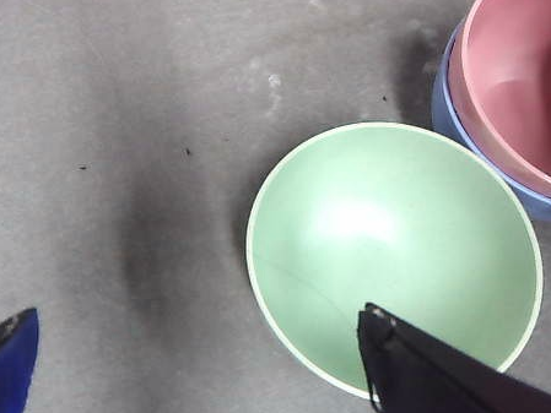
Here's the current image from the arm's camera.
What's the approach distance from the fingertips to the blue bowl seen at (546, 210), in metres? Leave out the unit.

0.178

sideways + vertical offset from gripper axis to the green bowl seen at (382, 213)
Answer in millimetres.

116 to the right; 53 down

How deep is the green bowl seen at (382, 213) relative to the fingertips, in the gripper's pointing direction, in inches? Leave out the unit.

8.5

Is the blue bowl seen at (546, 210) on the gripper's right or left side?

right

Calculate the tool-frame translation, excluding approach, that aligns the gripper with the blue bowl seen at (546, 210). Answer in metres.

0.193 to the right; 0.037 down

